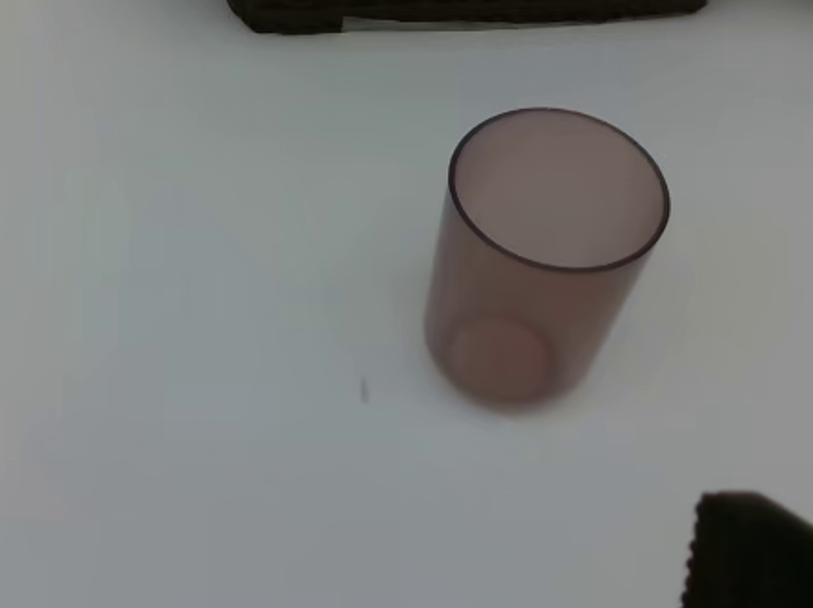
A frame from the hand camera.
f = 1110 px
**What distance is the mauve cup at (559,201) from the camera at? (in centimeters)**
Close to 38.9 centimeters.

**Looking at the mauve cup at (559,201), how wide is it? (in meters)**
I'd say 0.064 meters.

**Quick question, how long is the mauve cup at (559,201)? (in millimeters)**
Roughly 103 millimeters at its longest.

